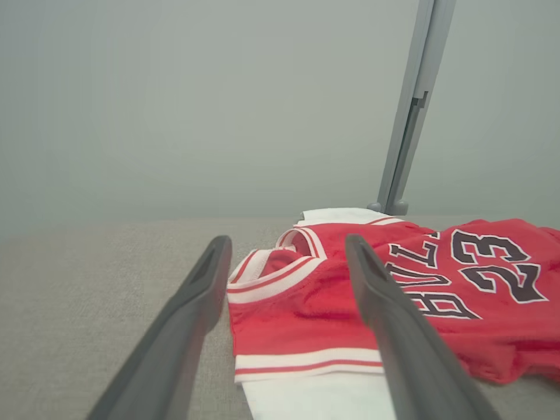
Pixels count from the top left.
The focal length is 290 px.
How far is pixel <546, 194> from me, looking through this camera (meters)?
0.741
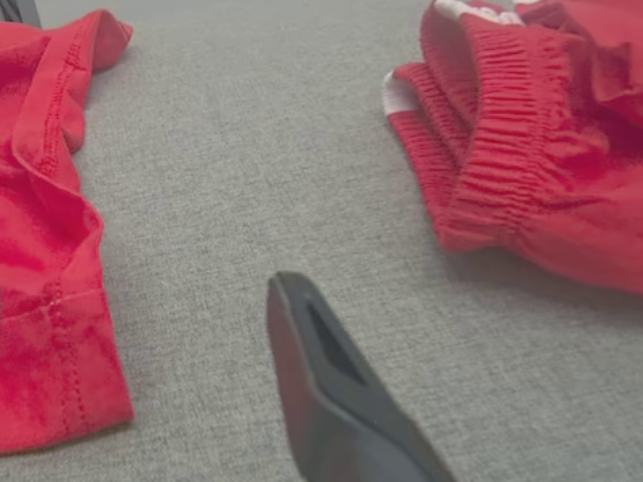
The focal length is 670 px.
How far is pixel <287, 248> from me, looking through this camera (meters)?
0.214
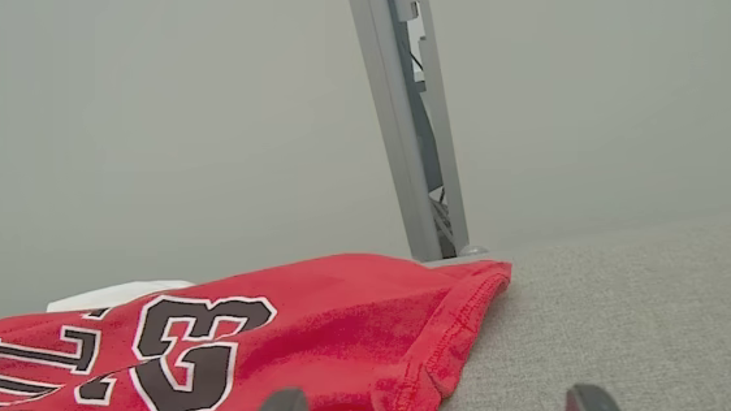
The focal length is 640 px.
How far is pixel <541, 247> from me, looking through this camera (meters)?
0.421
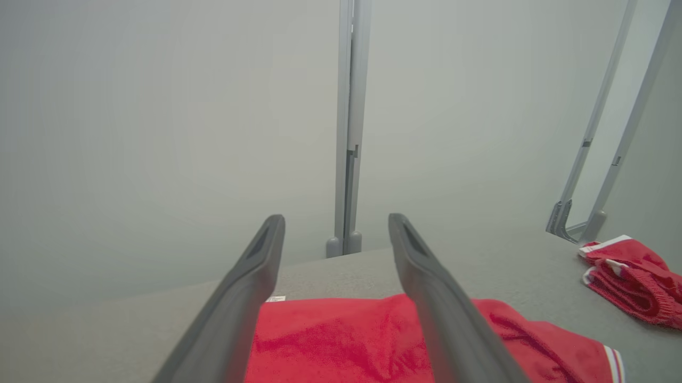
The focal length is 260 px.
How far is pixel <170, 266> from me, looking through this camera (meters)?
0.596
